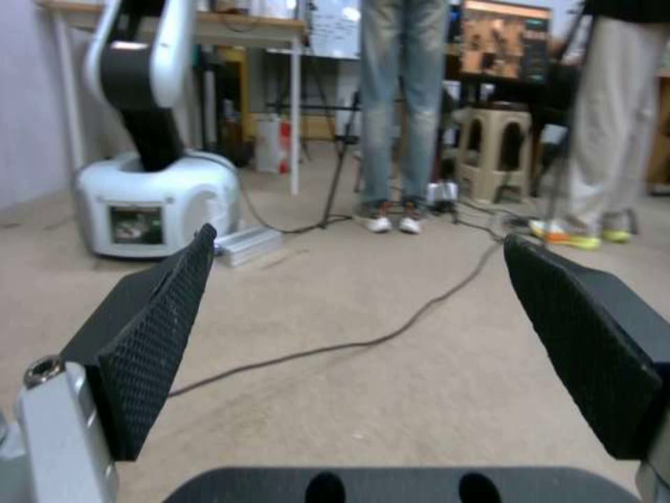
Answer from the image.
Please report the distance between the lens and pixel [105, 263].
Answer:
109.9 centimeters
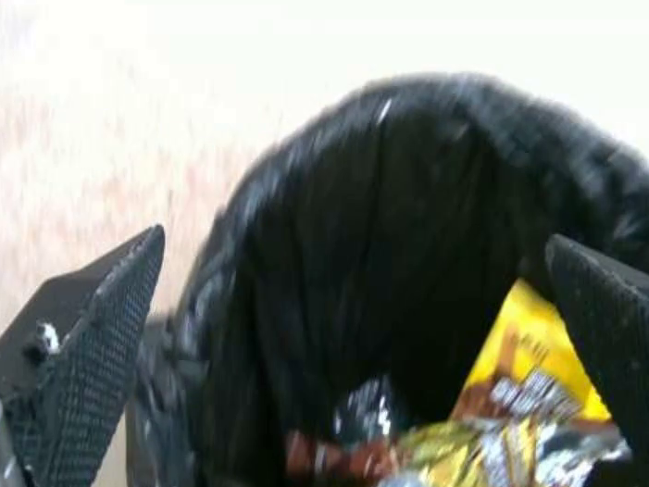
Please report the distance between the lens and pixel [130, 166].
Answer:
49.3 centimeters
